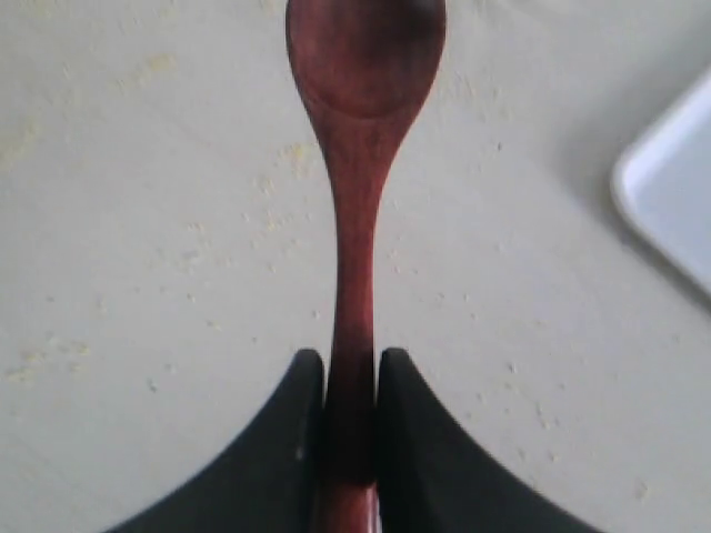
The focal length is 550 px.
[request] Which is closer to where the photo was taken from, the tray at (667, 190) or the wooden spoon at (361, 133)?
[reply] the wooden spoon
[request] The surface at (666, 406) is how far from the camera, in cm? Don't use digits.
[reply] twenty-four centimetres
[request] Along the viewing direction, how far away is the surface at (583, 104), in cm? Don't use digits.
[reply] thirty-two centimetres
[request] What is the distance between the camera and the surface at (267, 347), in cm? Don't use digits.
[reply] twenty-three centimetres
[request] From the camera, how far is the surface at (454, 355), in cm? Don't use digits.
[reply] twenty-four centimetres
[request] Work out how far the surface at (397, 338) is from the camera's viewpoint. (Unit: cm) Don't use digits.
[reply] twenty-four centimetres
